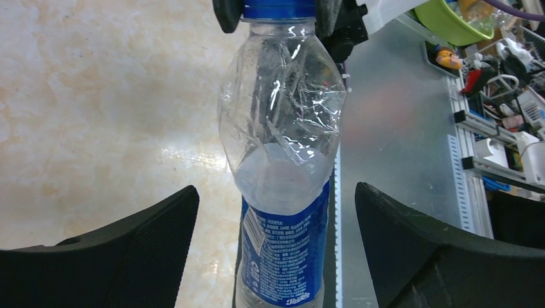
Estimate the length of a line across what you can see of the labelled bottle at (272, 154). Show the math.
Actual span ≈ 4.6 cm
Opposite edges: (225, 154), (335, 154)
Apparent span = 335 − 225 = 110 px
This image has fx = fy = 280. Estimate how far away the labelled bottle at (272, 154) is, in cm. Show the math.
Distance = focal length × actual span / apparent span = 280 × 4.6 / 110 = 11.7 cm
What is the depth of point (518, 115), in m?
2.143
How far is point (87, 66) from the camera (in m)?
0.323
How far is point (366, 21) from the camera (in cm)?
36.1
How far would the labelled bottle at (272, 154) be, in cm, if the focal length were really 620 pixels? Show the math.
Distance = focal length × actual span / apparent span = 620 × 4.6 / 110 = 25.9 cm
